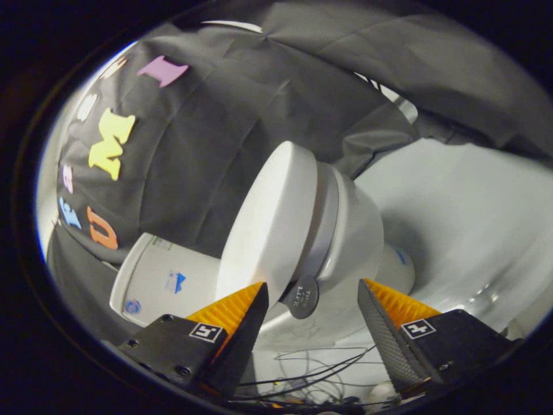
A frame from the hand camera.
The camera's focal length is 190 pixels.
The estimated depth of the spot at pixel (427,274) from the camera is 35.0 cm.
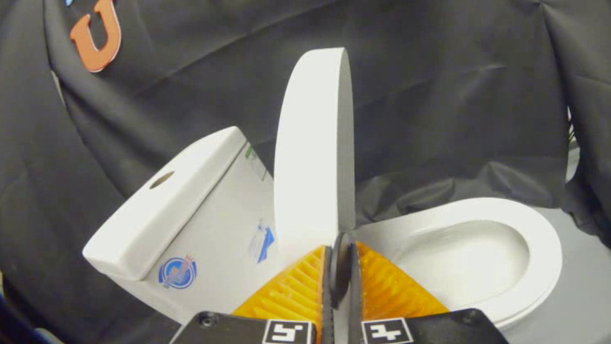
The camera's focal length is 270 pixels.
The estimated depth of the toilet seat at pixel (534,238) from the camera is 33.8 cm.
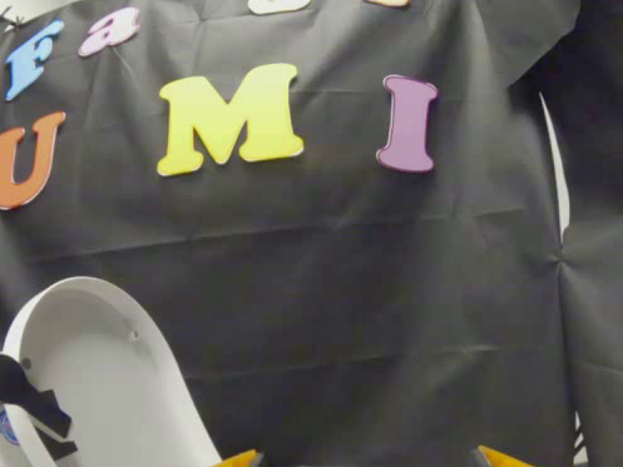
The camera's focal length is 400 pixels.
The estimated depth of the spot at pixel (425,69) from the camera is 106.0 cm.
